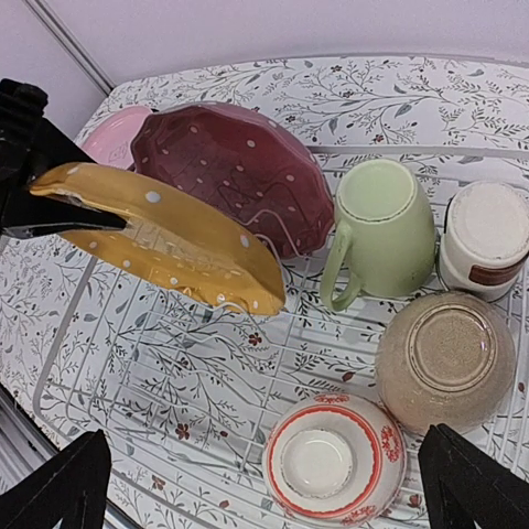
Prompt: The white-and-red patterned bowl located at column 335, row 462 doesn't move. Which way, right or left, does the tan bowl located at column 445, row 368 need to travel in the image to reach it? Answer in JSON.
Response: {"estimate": "left"}

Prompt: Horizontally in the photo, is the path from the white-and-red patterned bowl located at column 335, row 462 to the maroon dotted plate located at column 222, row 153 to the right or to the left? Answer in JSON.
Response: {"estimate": "left"}

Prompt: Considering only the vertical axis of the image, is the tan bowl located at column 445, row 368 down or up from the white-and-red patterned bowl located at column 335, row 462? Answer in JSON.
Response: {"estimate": "up"}

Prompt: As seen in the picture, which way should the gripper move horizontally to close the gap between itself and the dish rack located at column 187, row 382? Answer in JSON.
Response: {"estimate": "left"}

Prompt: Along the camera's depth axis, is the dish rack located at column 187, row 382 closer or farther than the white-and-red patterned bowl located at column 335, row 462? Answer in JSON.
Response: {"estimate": "farther"}

